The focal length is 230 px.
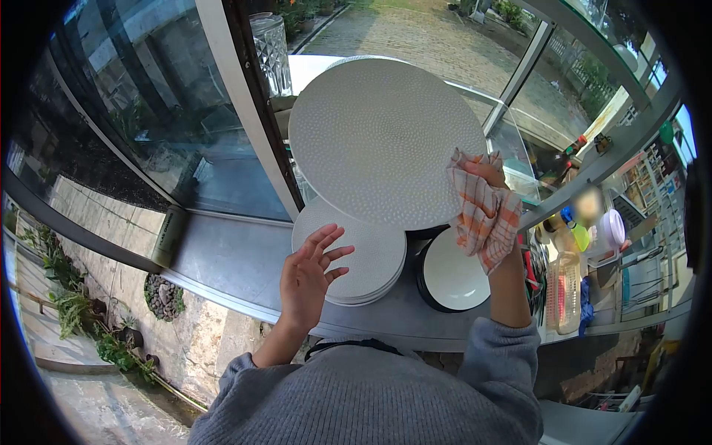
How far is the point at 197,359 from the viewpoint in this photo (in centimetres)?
128.7

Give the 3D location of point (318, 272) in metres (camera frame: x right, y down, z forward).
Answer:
(-0.049, 0.075, 0.299)

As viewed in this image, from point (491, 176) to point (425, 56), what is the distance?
4.531 meters

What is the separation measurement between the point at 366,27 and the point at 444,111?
19.349 feet

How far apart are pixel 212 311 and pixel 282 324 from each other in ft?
5.591

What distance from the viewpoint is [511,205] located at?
6.20 inches

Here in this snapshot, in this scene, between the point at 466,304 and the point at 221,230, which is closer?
the point at 466,304

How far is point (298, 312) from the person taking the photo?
0.247 metres

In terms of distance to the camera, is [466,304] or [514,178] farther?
[514,178]

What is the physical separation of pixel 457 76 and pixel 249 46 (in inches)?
171.44

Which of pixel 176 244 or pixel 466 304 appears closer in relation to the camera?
pixel 466 304

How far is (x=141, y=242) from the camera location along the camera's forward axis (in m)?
1.808

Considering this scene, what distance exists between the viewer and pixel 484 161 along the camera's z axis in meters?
0.199

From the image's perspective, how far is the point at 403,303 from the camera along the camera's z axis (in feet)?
1.606

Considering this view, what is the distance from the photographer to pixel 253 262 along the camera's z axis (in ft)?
1.677

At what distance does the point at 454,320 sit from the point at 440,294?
0.161m

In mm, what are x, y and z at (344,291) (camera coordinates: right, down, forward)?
(-18, 131, 385)

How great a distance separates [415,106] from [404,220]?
0.451 feet

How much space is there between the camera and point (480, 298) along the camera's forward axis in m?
0.380

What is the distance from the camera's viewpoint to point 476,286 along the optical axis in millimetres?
386

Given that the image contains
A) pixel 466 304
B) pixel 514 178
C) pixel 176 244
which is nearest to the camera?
pixel 466 304

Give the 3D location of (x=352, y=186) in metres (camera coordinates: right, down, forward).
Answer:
(-0.001, -0.025, 0.195)

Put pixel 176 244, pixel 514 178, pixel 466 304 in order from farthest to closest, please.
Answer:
pixel 514 178 → pixel 176 244 → pixel 466 304
